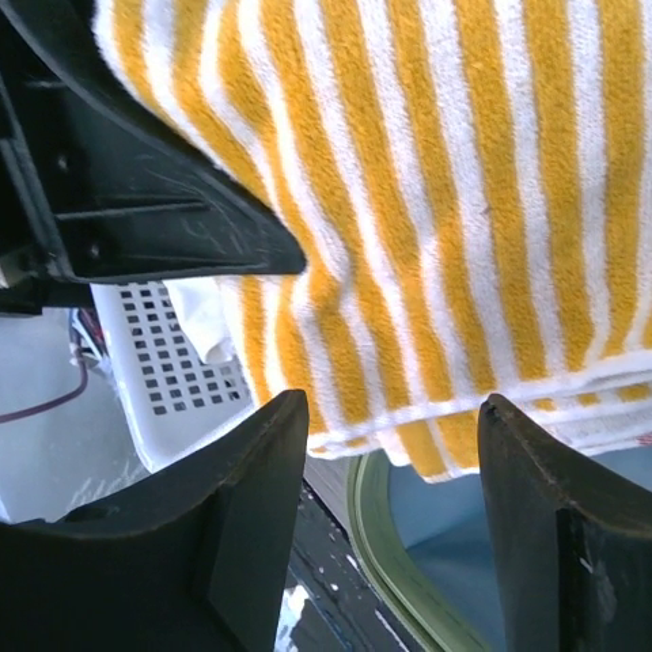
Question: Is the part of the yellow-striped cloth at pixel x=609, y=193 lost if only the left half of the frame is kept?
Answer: Yes

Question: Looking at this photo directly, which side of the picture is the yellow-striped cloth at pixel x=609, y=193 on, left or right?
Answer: Right

